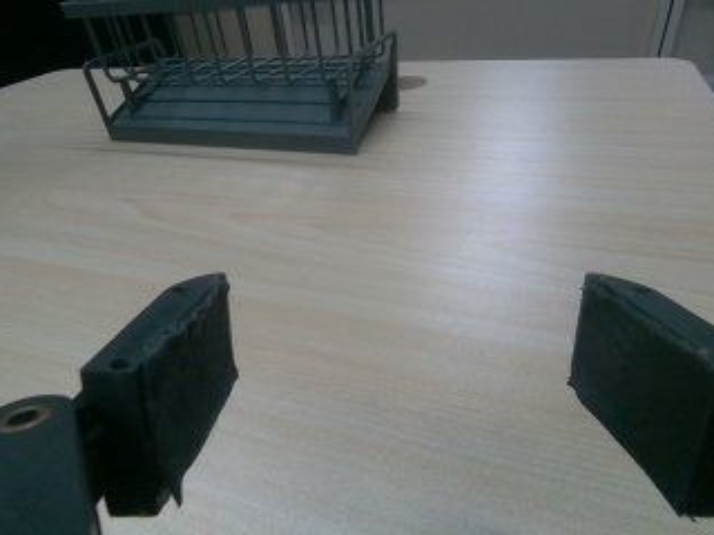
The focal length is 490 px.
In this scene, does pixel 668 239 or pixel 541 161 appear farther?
pixel 541 161

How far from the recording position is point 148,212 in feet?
1.105

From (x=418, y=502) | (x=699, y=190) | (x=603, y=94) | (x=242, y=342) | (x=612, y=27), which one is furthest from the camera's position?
(x=612, y=27)

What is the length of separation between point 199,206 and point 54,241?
0.094 meters

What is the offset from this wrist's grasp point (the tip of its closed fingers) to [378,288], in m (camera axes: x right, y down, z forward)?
(0.002, 0.005, 0.140)

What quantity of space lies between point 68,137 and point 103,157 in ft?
0.283

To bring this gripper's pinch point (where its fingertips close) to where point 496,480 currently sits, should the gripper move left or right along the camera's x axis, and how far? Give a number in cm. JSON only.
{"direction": "right", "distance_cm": 3.8}

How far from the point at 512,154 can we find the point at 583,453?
25.2cm

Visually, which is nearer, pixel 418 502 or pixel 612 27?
pixel 418 502

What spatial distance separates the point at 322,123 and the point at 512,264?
21.6cm

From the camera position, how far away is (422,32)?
1.584 metres

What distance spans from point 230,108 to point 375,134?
0.135m

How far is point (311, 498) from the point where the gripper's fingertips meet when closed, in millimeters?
93

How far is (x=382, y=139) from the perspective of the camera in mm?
410

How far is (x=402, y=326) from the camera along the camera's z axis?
227mm

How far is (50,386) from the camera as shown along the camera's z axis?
8.41 inches

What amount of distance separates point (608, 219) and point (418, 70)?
35.5 cm

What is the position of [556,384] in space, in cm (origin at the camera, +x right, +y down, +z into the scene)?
(8.0, 4.7, 19.4)

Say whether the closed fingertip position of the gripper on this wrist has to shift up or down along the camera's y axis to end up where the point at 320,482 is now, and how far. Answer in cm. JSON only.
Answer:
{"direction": "down", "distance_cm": 6.9}

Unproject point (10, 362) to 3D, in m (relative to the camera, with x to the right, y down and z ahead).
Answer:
(-0.165, 0.045, 0.229)

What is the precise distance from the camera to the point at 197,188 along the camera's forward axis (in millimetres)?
363

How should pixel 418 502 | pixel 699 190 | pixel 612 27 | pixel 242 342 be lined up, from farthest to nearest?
1. pixel 612 27
2. pixel 699 190
3. pixel 242 342
4. pixel 418 502

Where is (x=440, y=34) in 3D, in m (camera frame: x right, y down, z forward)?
(0.272, -0.759, 1.569)

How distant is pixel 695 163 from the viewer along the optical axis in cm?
33.2

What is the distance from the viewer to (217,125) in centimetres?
42.0

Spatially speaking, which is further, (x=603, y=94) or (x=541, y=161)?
(x=603, y=94)

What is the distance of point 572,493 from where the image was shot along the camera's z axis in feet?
0.520
